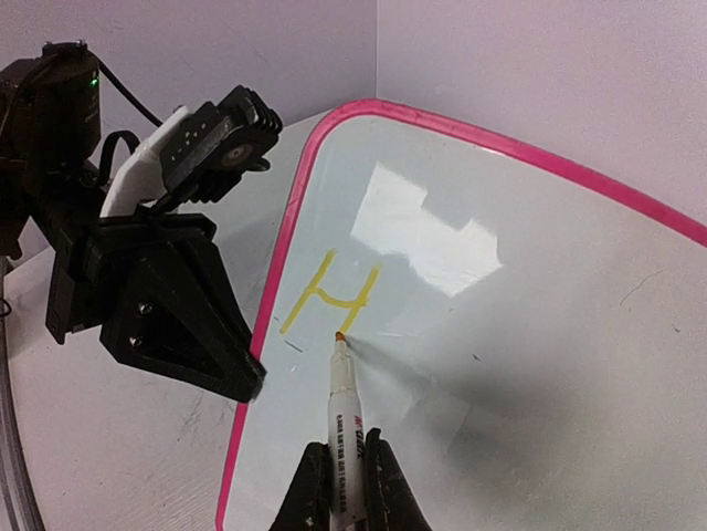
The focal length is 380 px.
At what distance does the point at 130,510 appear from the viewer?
0.238 meters

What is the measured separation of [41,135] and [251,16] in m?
0.464

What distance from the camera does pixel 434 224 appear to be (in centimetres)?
12.1

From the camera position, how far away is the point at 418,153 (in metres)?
0.120

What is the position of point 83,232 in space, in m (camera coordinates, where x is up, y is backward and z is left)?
(0.014, -0.138, 0.113)

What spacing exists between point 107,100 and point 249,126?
1.454 ft

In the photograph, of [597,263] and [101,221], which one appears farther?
[101,221]

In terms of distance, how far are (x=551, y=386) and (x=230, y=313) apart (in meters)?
0.140

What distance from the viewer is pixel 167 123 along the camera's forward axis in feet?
0.479

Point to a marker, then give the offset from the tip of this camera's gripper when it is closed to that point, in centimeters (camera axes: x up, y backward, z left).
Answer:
[345, 410], offset (1.0, -1.0, 0.2)

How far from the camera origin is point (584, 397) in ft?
0.343

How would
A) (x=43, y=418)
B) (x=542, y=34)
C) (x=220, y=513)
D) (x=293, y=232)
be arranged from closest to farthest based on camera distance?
(x=293, y=232), (x=220, y=513), (x=43, y=418), (x=542, y=34)

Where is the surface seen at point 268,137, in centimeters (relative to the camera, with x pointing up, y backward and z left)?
(5.7, -16.1, 3.4)

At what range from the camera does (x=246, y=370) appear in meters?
0.161

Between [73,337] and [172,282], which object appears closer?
[172,282]

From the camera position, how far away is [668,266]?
0.288ft

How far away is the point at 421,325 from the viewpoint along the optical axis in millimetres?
128

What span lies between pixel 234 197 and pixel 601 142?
0.507 meters
